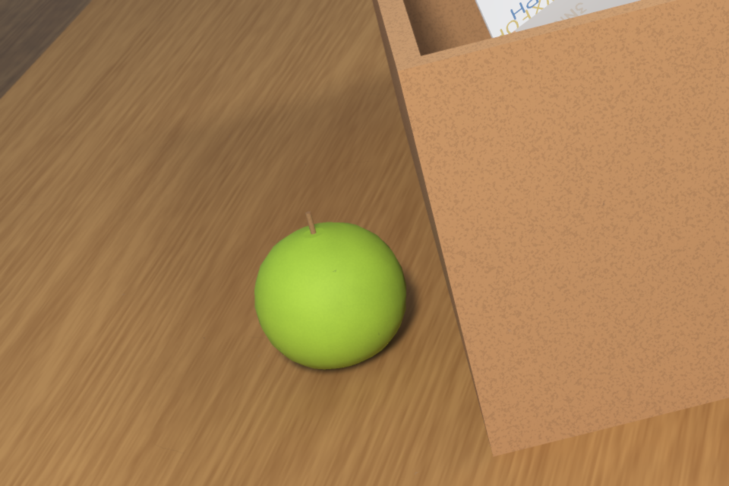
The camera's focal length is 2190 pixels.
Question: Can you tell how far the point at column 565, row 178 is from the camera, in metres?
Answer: 0.840

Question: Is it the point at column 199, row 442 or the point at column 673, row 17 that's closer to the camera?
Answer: point at column 673, row 17

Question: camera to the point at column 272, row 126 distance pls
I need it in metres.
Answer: 1.291

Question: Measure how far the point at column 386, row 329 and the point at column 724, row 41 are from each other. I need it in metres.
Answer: 0.223

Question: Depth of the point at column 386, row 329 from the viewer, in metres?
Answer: 0.968

